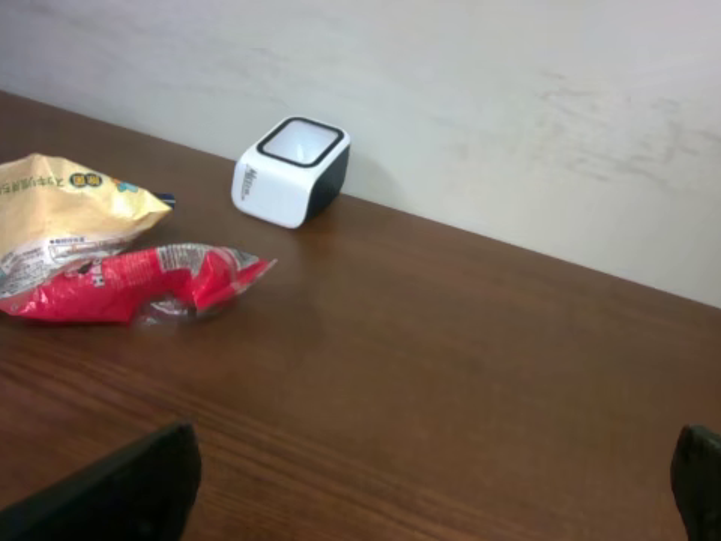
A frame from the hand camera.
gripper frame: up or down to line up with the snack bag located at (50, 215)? It's down.
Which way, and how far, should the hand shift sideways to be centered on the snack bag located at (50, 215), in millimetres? It's 287mm left.
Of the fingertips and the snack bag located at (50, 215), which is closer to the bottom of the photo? The fingertips are nearer the bottom of the photo than the snack bag located at (50, 215).
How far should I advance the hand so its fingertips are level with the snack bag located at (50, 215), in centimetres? Looks like 26.8cm.
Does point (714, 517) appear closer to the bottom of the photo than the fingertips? Yes.
